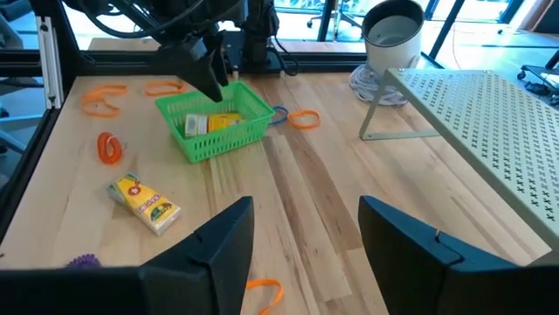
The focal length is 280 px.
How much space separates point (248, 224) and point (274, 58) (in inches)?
24.91

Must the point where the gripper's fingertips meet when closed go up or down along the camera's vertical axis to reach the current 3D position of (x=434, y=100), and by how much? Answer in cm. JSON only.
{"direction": "up", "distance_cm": 9.4}

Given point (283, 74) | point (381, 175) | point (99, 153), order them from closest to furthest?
point (99, 153) → point (381, 175) → point (283, 74)

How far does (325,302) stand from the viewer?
0.301 m

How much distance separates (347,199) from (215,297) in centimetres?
36.8

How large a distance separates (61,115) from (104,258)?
289 millimetres

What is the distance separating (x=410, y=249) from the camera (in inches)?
2.77

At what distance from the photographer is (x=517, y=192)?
0.267 meters

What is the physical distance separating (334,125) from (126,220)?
1.239 ft

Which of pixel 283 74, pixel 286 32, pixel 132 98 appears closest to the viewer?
pixel 132 98

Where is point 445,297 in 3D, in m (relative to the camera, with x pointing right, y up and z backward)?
(0.034, -0.030, -0.059)

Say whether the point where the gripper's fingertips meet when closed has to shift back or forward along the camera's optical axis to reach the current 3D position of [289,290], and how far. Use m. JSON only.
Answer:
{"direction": "forward", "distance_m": 0.196}

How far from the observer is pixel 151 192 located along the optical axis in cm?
35.3

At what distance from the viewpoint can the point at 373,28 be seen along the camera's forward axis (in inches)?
22.82

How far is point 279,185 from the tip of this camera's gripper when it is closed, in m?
0.306

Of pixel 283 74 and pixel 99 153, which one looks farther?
pixel 283 74

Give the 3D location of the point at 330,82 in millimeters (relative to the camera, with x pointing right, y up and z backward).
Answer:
(107, 175, -671)

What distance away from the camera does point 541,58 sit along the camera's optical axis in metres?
3.450

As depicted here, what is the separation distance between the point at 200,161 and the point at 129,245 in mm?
152

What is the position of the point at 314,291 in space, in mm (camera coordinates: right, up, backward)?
(32, -148, -308)

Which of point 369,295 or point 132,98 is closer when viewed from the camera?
point 369,295

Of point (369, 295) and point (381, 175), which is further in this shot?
point (381, 175)

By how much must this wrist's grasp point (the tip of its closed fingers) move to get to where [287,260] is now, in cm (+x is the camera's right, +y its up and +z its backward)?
(-0.8, -10.3, -22.2)

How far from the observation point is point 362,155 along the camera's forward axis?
490 mm

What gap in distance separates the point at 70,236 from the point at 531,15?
17.464ft

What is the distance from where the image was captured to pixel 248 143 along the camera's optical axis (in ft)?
1.518

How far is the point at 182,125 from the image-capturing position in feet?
1.534
